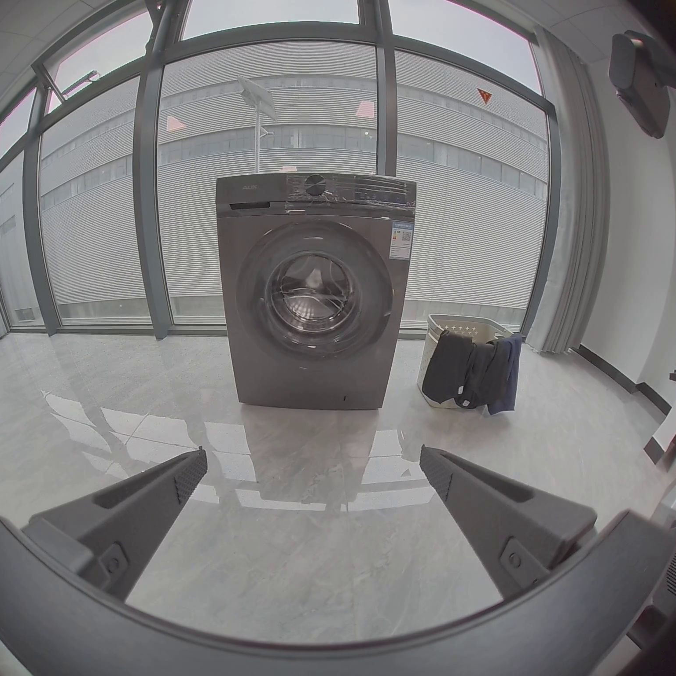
Input: Scanning this image right to left, as in Arabic, would you reach the navy garment at (516, 341) before or after the centre?
Output: Before
Input: Drag the navy garment at (516, 341) horizontally toward the nearest side edge of the frame. Which of its sides is at the back, right or left?
Output: Left
